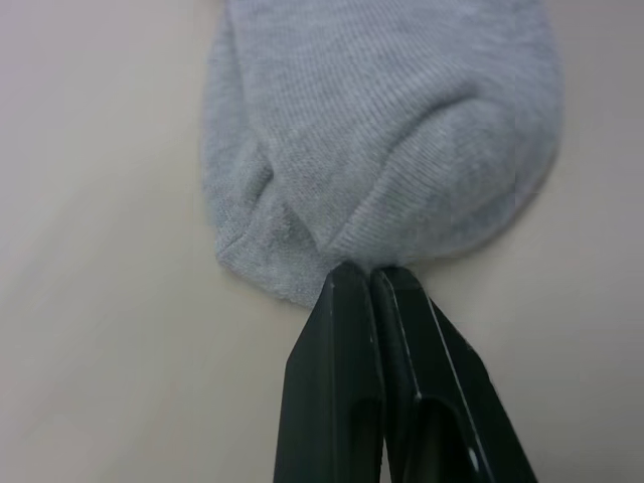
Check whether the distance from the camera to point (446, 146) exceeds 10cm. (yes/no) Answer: No.
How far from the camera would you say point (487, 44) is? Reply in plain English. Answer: 8.1cm or so.
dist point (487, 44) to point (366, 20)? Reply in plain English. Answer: Approximately 2.6cm.
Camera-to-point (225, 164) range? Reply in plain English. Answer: 10.3cm, roughly.
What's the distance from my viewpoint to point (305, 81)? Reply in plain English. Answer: 8.5cm, roughly.
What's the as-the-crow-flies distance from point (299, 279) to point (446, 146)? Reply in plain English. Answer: They're about 4.4cm apart.
